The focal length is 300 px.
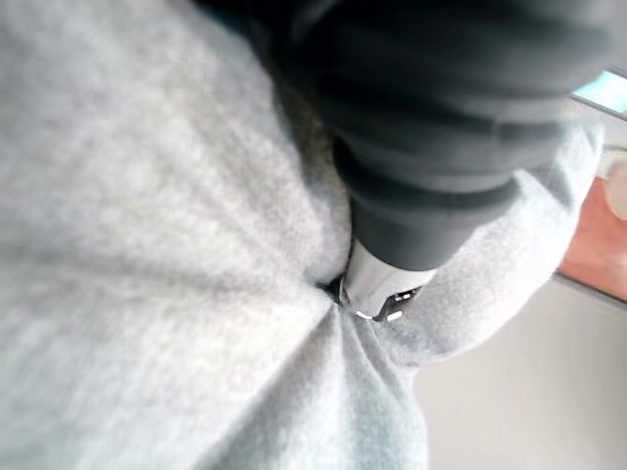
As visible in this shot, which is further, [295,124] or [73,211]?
[73,211]

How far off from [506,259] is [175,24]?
0.437 feet

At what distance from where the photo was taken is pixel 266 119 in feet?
0.210

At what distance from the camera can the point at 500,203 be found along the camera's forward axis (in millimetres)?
71

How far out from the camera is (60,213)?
9.2 centimetres

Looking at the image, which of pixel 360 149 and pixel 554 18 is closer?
pixel 554 18

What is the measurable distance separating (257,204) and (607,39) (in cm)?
6.7

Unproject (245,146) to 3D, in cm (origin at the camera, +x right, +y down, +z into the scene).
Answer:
(-1.6, -2.1, 6.5)

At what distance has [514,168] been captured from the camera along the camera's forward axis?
0.208ft

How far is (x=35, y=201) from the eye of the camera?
0.089 metres

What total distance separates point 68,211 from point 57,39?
51 mm

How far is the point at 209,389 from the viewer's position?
5.9 centimetres

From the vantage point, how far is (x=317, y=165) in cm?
7.5

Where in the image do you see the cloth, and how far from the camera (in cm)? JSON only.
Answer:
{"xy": [147, 245], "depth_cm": 5.4}

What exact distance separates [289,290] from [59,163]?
84 mm

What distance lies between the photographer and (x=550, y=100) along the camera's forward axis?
0.177ft

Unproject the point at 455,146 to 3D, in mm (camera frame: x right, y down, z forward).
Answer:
(26, -19, 58)
